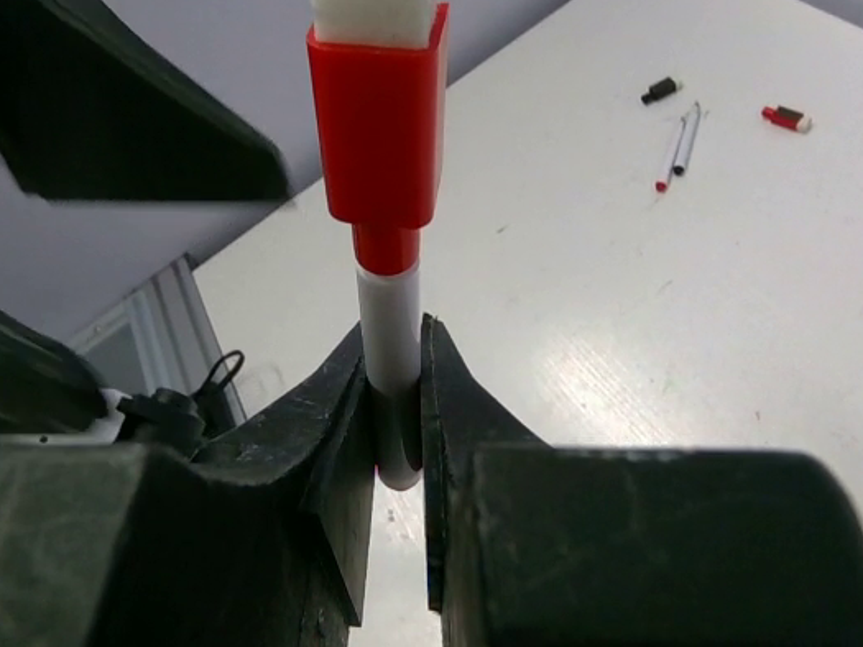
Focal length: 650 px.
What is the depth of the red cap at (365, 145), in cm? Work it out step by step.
True size ≈ 1.4 cm
Endpoints: (320, 151), (441, 136)
Size in the image = √((441 − 320)² + (151 − 136)²) = 122 px
Depth = focal length × true size ÷ size in the image = 650 × 1.4 ÷ 122 = 7.5 cm
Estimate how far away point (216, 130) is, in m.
0.127
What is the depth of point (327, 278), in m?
0.687
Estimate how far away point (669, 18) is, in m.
0.706
